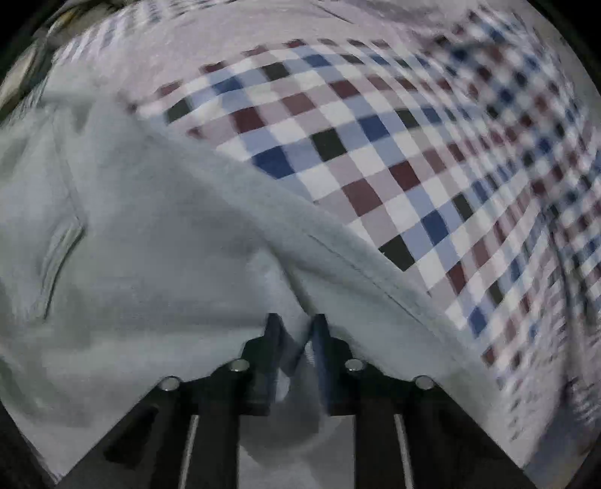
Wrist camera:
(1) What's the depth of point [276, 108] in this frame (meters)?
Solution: 0.155
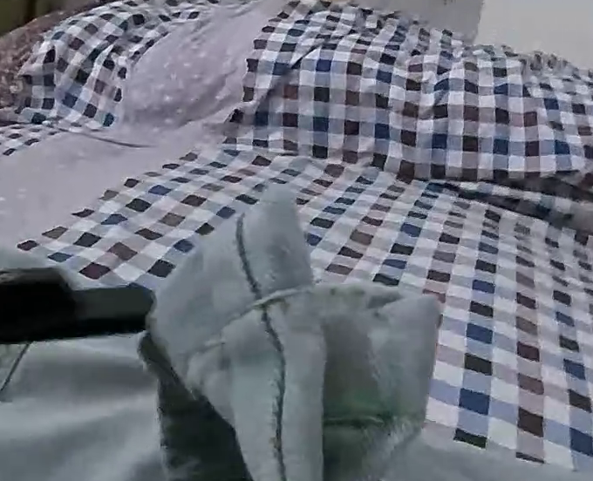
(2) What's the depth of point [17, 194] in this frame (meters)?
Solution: 0.596
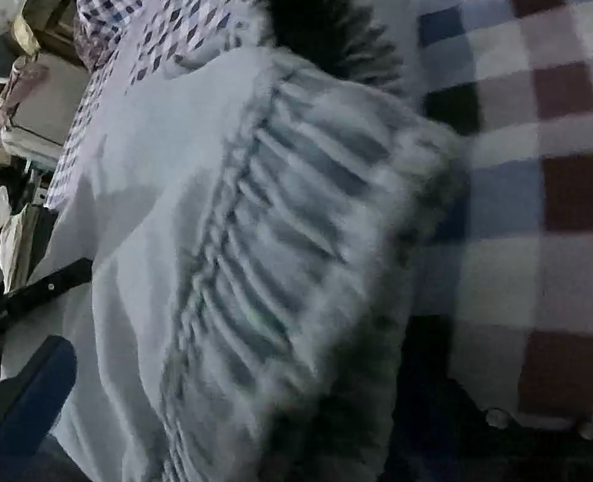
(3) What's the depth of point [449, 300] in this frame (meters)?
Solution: 0.100
